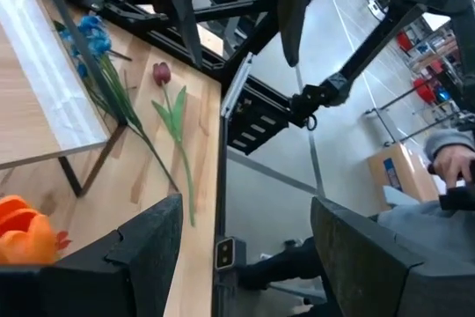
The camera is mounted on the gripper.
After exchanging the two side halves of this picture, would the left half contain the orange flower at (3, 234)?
No.
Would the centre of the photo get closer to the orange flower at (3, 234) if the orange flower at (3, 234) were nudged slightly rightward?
Yes.
